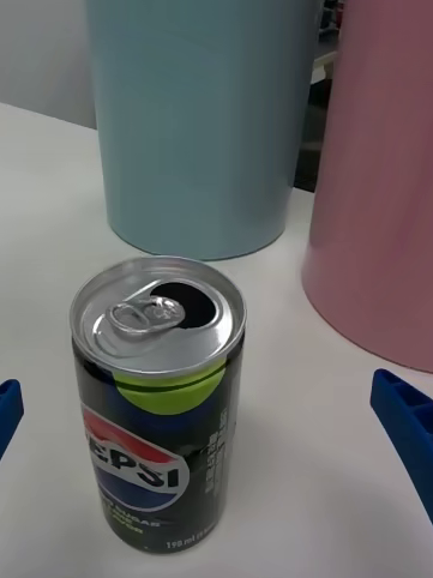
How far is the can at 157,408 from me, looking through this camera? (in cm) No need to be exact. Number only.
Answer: 13
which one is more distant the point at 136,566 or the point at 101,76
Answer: point at 101,76
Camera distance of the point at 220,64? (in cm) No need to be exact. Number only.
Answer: 25
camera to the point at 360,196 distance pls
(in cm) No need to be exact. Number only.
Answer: 24
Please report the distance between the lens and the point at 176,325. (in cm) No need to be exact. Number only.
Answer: 14
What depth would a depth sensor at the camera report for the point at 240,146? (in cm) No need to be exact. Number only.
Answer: 29
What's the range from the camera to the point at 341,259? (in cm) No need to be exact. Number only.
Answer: 26
